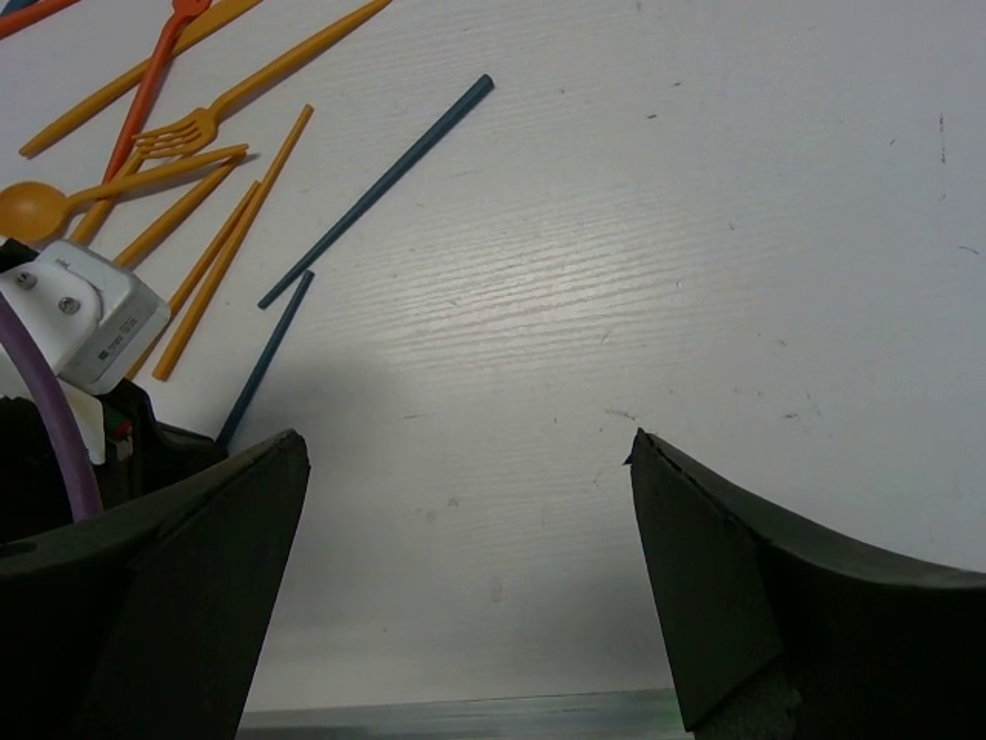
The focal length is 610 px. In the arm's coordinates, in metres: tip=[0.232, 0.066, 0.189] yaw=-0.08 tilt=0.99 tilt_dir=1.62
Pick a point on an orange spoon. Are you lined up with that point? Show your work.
Orange spoon: at (165, 42)
Going straight down, the gripper lands at: (545, 439)
Error right in the picture ≈ -0.233 m
Error up in the picture ≈ 0.243 m
Picture right, in the arm's axes = (cos(yaw), sin(yaw)) = (cos(-0.08), sin(-0.08)) = (0.997, -0.080)
Picture up, in the arm's axes = (-sin(yaw), cos(yaw)) = (0.080, 0.997)
Move = error right · picture right + error up · picture up = -0.233 · (0.997, -0.080) + 0.243 · (0.080, 0.997) = (-0.213, 0.261) m
Target = tip + move = (0.232, 0.066) + (-0.213, 0.261) = (0.019, 0.327) m
Length of the move = √((-0.213)² + 0.261²) = 0.337 m
Lined up (within 0.02 m)? 0.337 ≥ 0.02, so no
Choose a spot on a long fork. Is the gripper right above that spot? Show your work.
Long fork: at (190, 134)
Going straight down, the gripper lands at: (545, 439)
Error right in the picture ≈ -0.218 m
Error up in the picture ≈ 0.185 m
Picture right, in the arm's axes = (cos(yaw), sin(yaw)) = (cos(-0.08), sin(-0.08)) = (0.997, -0.080)
Picture up, in the arm's axes = (-sin(yaw), cos(yaw)) = (0.080, 0.997)
Move = error right · picture right + error up · picture up = -0.218 · (0.997, -0.080) + 0.185 · (0.080, 0.997) = (-0.203, 0.202) m
Target = tip + move = (0.232, 0.066) + (-0.203, 0.202) = (0.029, 0.268) m
Length of the move = √((-0.203)² + 0.202²) = 0.286 m
Lined up (within 0.02 m)? 0.286 ≥ 0.02, so no
